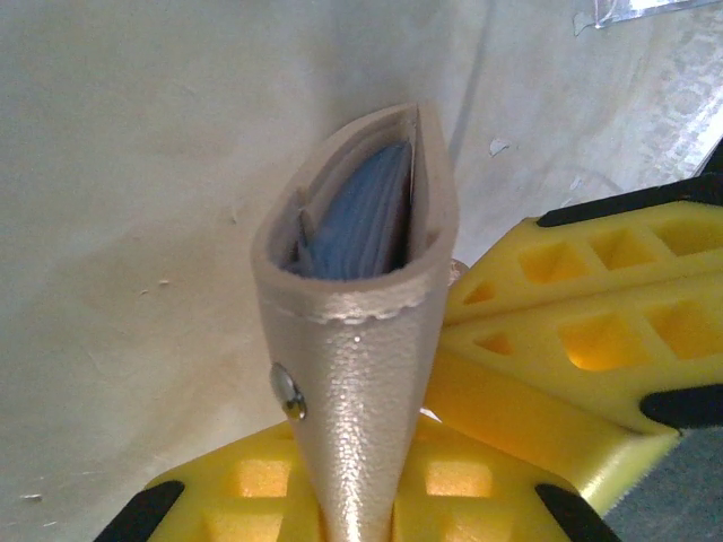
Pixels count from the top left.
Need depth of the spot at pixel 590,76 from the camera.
about 170 mm
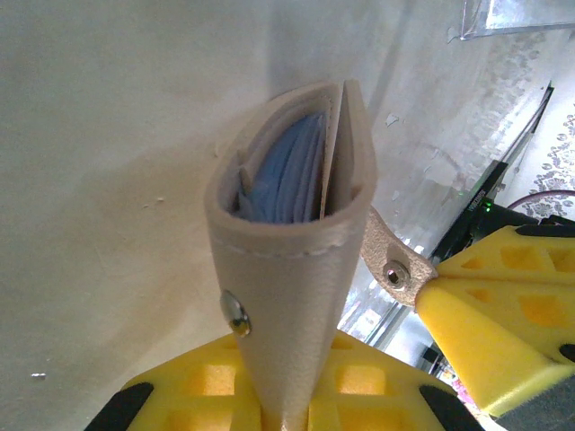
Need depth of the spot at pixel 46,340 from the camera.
about 66 mm
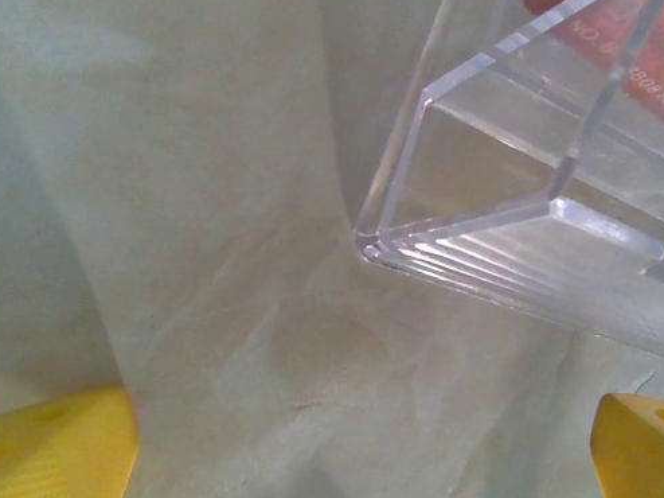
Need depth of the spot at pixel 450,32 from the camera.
about 102 mm
